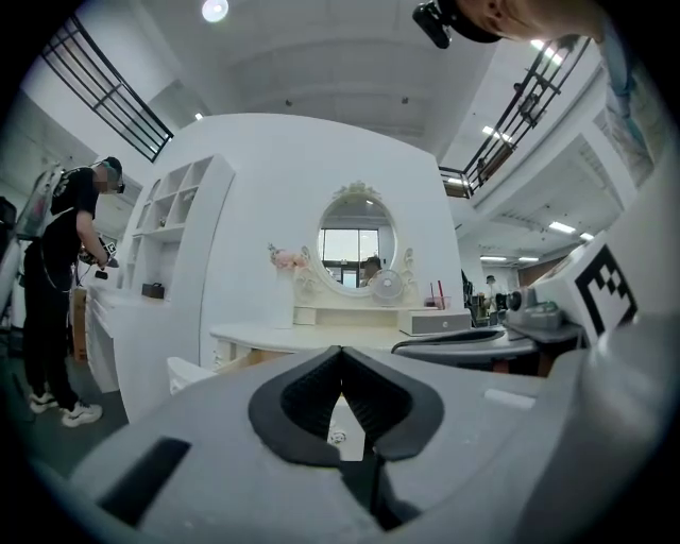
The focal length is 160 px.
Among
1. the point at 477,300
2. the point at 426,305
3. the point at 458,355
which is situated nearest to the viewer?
the point at 458,355

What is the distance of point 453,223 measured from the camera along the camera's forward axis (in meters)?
0.923

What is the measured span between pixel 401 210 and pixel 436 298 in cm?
55.7

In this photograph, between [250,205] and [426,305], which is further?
[250,205]

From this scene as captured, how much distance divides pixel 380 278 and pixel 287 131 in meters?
1.572

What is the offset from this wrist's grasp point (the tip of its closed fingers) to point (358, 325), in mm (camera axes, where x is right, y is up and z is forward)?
(80, -219, 620)

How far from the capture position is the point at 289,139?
1154 mm

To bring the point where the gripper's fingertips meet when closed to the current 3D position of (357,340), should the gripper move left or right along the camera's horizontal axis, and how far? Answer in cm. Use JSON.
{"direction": "right", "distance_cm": 4.6}

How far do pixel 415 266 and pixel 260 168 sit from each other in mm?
1353

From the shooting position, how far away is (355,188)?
0.943 m

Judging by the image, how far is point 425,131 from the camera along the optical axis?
3774 millimetres

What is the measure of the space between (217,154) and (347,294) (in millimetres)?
1399

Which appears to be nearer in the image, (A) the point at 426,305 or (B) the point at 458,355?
(B) the point at 458,355

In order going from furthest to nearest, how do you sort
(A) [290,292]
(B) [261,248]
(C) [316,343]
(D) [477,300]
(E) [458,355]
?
(D) [477,300], (B) [261,248], (A) [290,292], (C) [316,343], (E) [458,355]

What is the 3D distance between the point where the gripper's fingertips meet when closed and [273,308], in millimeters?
540

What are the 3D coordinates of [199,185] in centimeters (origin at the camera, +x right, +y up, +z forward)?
(-95.4, 56.4, 80.5)

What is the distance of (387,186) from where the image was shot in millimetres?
972

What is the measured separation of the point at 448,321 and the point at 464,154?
17.198 ft

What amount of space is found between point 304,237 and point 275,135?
117.2 centimetres

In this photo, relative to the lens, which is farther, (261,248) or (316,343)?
(261,248)

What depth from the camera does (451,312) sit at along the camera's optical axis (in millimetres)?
489

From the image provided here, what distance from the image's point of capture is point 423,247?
87.8 centimetres

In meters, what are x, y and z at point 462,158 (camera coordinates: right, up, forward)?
(3.371, 3.014, 3.241)

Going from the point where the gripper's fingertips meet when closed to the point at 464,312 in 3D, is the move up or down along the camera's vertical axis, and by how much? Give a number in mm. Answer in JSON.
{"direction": "down", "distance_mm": 108}

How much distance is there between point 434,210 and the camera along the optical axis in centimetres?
93.9

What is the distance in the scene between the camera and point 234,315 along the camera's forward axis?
884mm

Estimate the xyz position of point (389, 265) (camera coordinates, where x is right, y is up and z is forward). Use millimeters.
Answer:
(279, 18, 880)
